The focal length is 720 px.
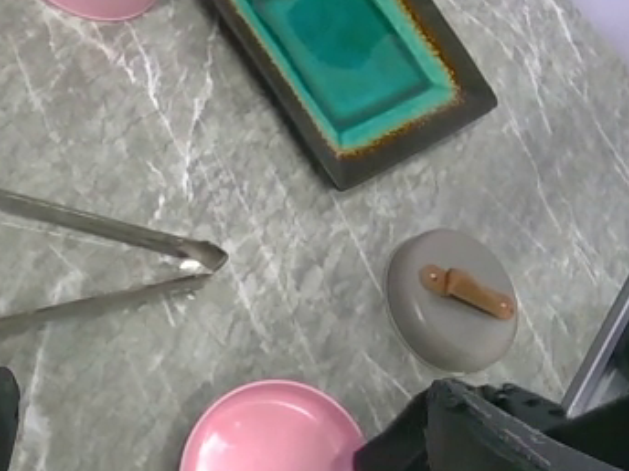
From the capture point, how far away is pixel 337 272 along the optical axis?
1.644 ft

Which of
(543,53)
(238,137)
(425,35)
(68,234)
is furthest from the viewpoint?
(543,53)

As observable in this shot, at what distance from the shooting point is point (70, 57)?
1.517 feet

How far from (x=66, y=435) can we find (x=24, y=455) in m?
0.024

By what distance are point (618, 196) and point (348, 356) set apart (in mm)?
375

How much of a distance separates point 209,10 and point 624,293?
0.431 metres

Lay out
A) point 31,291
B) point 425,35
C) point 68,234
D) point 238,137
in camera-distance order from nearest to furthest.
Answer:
point 31,291
point 68,234
point 238,137
point 425,35

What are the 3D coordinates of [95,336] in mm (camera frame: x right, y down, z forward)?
(-124, 57, 394)

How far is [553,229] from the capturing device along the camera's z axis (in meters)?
0.644

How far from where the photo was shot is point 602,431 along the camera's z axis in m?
0.284

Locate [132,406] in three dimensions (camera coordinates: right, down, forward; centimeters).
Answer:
(-10.2, 9.6, 38.8)

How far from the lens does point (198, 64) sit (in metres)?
0.515

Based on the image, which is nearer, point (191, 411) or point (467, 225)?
point (191, 411)

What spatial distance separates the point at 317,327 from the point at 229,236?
84mm

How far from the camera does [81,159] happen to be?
436 millimetres

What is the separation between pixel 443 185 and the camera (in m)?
0.594

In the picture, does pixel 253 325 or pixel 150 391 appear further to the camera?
pixel 253 325

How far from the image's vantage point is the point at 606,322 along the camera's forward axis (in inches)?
24.79

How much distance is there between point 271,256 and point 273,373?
80 millimetres

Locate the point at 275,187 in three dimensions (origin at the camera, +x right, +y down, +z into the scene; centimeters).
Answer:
(-2.8, -3.3, 50.4)

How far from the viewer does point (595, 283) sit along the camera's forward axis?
64.3cm

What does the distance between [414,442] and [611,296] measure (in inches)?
14.84

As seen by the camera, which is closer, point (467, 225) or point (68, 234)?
point (68, 234)
